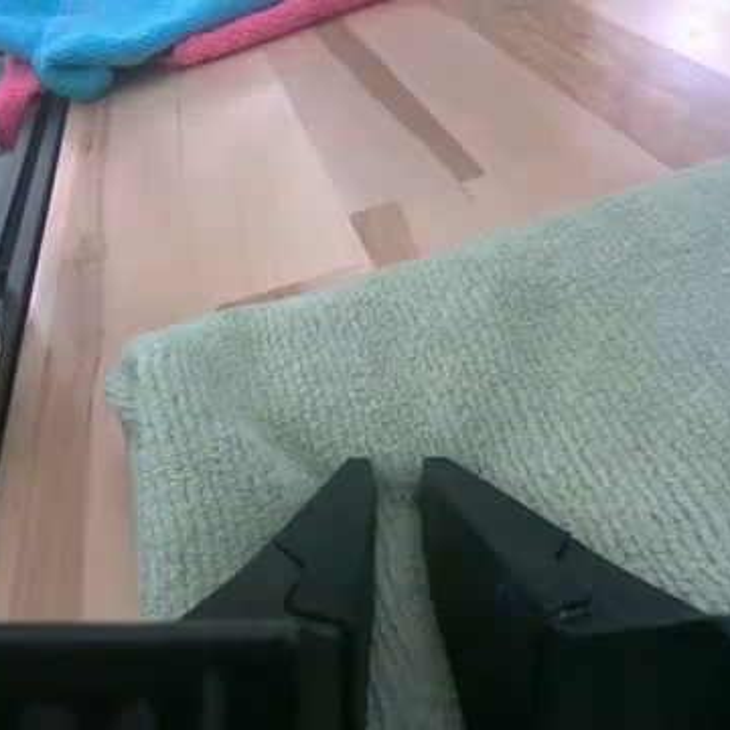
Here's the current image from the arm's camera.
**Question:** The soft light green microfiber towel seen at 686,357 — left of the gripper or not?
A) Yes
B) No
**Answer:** B

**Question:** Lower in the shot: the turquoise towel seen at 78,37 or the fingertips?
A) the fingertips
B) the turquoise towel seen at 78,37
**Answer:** A

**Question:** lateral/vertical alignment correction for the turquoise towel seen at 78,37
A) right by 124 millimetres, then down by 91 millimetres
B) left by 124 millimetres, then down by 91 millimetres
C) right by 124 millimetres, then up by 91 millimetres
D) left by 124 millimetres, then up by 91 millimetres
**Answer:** D

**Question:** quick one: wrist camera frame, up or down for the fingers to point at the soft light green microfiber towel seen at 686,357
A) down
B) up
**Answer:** B

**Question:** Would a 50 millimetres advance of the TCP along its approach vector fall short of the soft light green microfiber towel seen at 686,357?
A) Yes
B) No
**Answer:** B

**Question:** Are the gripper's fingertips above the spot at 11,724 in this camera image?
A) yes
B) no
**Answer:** A

